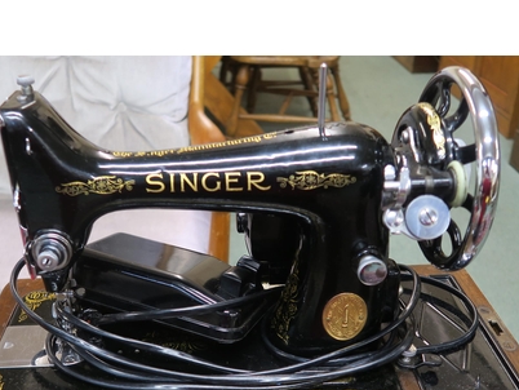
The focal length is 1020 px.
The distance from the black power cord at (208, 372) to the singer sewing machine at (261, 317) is 7.0 cm.
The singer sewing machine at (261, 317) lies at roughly 82.3 cm from the camera.
